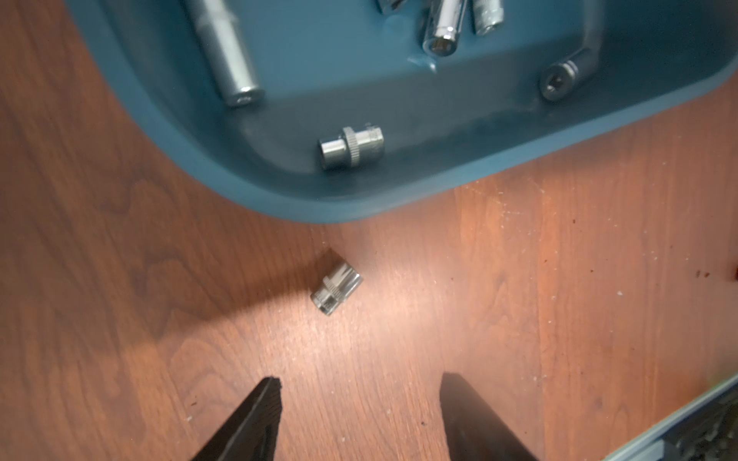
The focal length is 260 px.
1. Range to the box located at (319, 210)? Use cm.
~6.7 centimetres.
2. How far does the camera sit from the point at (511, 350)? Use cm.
~19.0 centimetres.
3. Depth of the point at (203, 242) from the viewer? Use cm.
~12.2 centimetres.
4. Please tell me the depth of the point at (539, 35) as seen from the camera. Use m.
~0.150 metres.
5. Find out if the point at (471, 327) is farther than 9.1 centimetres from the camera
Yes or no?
Yes.
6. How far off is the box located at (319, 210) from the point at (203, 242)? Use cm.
~8.5 centimetres.
